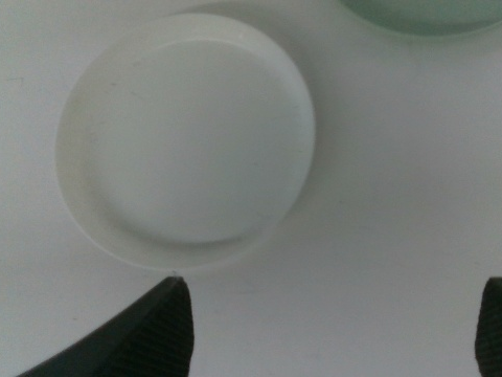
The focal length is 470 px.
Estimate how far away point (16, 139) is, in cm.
35.9
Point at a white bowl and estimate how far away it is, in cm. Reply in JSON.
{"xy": [188, 137], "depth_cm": 34.6}
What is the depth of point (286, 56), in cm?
35.4
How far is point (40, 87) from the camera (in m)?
0.371
